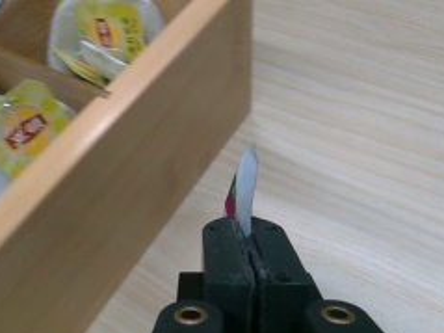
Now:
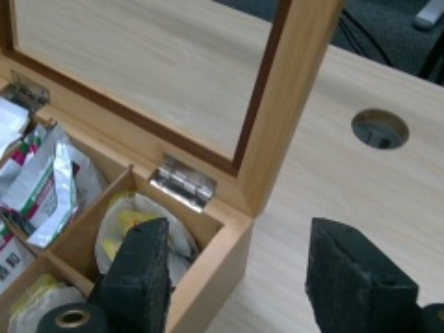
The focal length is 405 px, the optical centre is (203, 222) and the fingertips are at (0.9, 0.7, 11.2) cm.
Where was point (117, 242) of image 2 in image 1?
[79, 55]
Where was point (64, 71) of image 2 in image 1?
out of view
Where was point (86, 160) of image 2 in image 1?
out of view
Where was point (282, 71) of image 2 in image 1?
out of view
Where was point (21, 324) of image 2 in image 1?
out of view
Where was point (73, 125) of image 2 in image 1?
out of view
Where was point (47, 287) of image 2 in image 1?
out of view
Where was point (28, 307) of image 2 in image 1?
out of view
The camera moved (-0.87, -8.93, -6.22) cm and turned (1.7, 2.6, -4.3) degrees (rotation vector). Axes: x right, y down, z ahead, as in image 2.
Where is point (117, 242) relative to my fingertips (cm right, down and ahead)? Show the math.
In image 1: (79, 55)
Lens distortion: small
With the camera's turn undone = (79, 55) rotated by (-1.7, -2.6, 4.3) degrees = (73, 57)
Disparity in y = 57 - 242 = -185 px
Pixels from centre = 57 - 222 = -165 px
Depth = (focal length * move down - pixels from centre * move ahead) / disparity = (405 * (-8.93) - (-165) * (-6.22)) / (-185) = (-3616.65 - 1026.3) / (-185) = -4642.95 / (-185) = 25.1 cm
Right of the camera = (x - centre x) * depth / focal length = (117 - 203) * 25.1 / 405 = -5.3 cm
Down from the camera = (y - centre y) * depth / focal length = (242 - 222) * 25.1 / 405 = 1.2 cm
From the fingertips = (right, down, depth) - fingertips = (-5.3, 1.2, 25.1) - (0.9, 0.7, 11.2) = (-6.2, 0.5, 13.9) cm
Would closing now pinch that exact spot? no
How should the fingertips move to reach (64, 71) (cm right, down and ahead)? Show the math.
In image 1: out of view, so can't triangulate
Depth by eye ≈ 26.6 cm
Right of the camera = (x - centre x) * depth / focal length = (64 - 203) * 26.6 / 405 = -9.1 cm
Down from the camera = (y - centre y) * depth / focal length = (71 - 222) * 26.6 / 405 = -9.9 cm
From the fingertips = (right, down, depth) - fingertips = (-9.1, -9.9, 26.6) - (0.9, 0.7, 11.2) = (-10.0, -10.6, 15.4) cm
Would closing now pinch that exact spot? no
